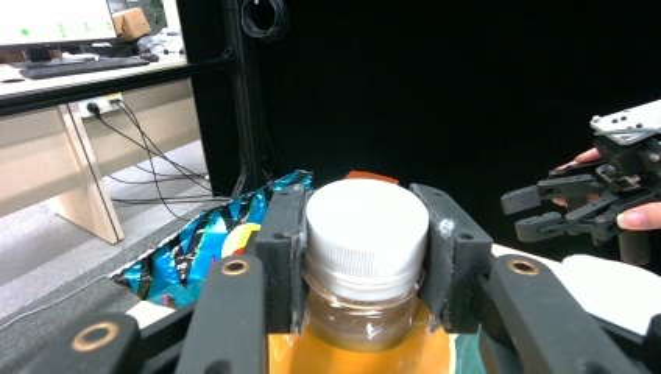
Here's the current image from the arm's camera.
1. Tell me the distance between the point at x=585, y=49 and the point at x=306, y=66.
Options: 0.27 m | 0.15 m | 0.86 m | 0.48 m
0.86 m
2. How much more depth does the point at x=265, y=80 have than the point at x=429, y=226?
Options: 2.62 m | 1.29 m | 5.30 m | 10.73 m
1.29 m
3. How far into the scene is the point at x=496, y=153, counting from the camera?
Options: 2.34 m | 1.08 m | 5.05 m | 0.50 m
1.08 m
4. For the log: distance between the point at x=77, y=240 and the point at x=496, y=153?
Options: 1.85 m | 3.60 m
1.85 m
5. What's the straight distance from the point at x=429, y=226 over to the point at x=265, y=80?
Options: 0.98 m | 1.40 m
1.40 m
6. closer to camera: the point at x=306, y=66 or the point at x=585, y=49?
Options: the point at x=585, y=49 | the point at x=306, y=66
the point at x=585, y=49
